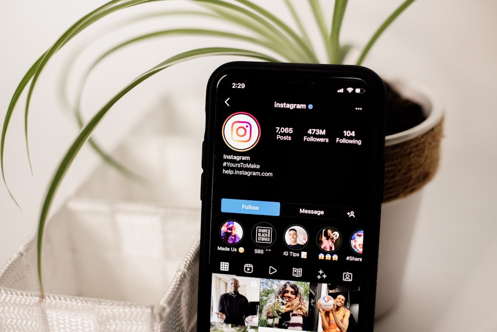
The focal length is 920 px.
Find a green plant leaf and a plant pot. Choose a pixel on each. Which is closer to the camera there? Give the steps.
Green plant leaf: pixel (100, 117), depth: about 41.0 cm
Plant pot: pixel (405, 190), depth: about 45.8 cm
Comparison: 41.0 < 45.8
Closer to the camera: green plant leaf
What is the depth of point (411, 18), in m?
0.576
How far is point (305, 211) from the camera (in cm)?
42.6
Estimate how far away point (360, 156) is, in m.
0.420
